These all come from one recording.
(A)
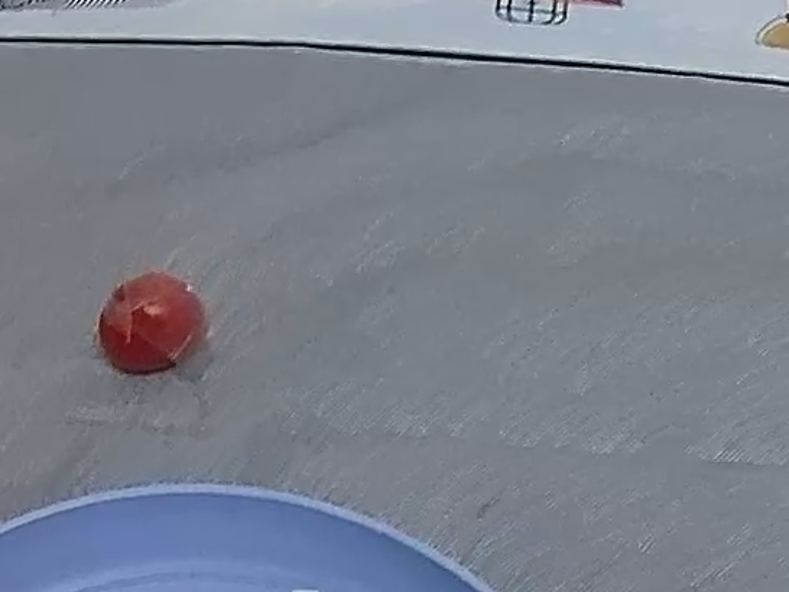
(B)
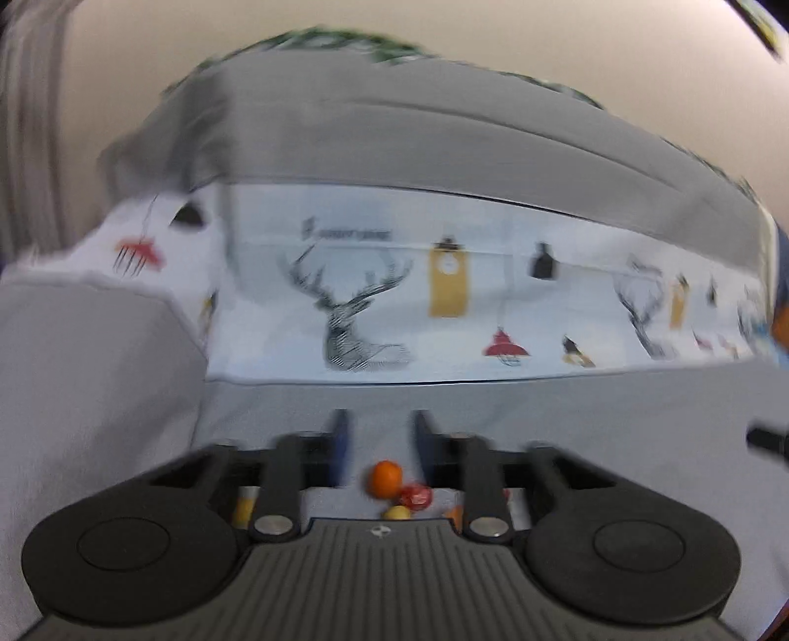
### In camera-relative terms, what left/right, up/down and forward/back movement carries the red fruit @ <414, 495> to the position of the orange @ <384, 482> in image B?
Left by 2.8 centimeters; up by 1.1 centimeters; forward by 0.7 centimeters

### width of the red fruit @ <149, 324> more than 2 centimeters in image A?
Yes

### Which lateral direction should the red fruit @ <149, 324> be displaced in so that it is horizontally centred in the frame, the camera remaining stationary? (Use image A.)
Right

